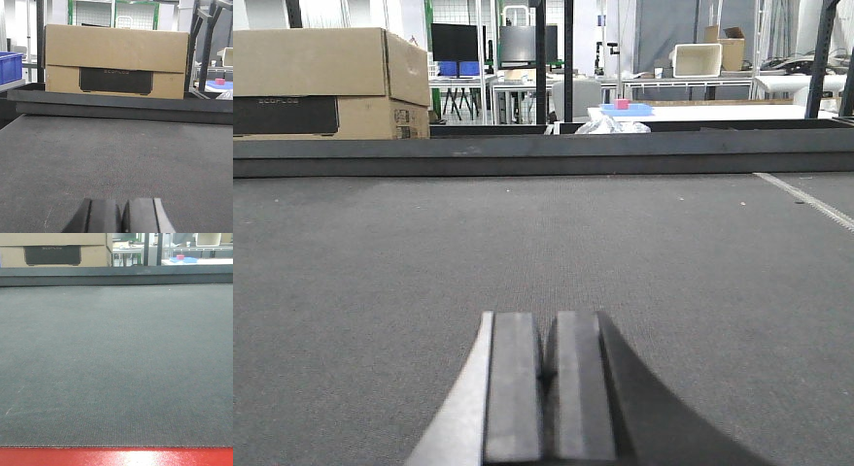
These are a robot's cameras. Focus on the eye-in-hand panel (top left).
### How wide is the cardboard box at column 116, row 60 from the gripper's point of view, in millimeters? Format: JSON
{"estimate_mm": 213}

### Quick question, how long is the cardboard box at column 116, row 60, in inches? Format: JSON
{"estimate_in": 17.3}

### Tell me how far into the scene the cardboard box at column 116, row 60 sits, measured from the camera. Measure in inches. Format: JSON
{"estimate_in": 37.2}

